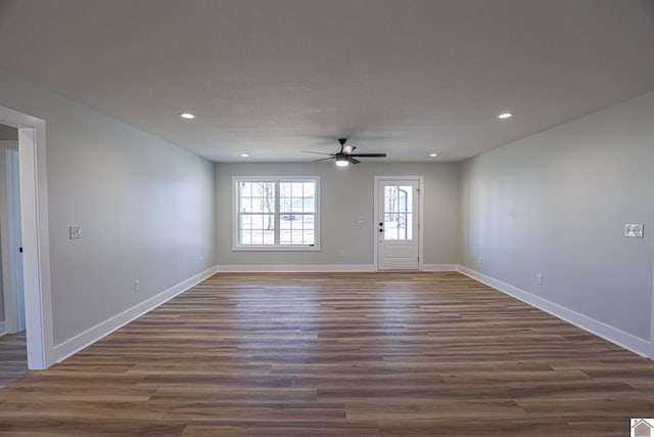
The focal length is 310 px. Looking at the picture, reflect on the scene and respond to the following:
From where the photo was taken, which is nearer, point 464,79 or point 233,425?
point 233,425

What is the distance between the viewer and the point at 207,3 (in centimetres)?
158

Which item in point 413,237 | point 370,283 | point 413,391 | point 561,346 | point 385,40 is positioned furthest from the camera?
point 413,237

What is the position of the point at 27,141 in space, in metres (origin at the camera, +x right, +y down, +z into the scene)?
(-2.45, -0.62, 2.54)

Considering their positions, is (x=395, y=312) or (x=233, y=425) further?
(x=395, y=312)

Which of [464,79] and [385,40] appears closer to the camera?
[385,40]

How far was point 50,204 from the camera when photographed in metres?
2.70

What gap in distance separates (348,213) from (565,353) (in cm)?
449

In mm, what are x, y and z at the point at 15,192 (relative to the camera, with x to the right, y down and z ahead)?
(-3379, -277, 3381)

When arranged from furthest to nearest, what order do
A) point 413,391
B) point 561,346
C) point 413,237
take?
point 413,237
point 561,346
point 413,391

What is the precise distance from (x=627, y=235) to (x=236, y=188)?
20.5 feet

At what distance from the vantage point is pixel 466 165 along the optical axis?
6.50 m

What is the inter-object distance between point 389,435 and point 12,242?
13.9ft

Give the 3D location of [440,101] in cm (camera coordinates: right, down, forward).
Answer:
(109, -112, 299)

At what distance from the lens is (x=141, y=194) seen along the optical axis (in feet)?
13.2

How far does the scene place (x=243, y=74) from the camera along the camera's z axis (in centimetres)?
238

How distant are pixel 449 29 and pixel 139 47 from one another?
1917 millimetres

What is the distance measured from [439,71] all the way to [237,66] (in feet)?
4.91

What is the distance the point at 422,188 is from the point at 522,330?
3.81 meters

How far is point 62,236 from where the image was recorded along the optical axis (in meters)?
2.83

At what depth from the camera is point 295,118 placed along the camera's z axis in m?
3.48

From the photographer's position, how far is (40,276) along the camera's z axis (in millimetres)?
2605

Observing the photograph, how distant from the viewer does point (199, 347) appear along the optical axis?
10.1ft
